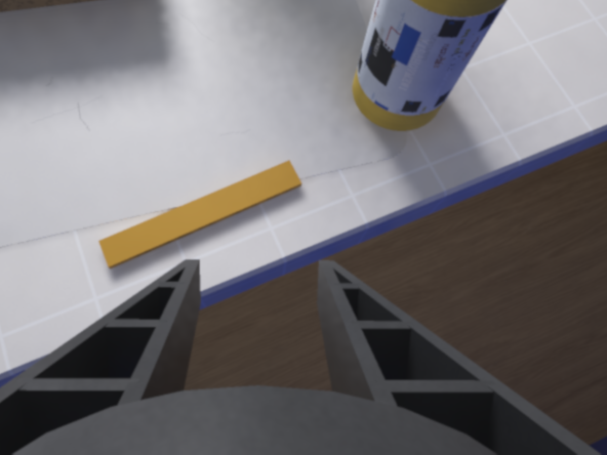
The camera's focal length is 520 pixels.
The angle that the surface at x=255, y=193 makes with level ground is 0 degrees.
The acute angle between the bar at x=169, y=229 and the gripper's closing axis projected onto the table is 25 degrees.
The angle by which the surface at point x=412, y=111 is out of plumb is 1 degree.
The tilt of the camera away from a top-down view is 18 degrees.
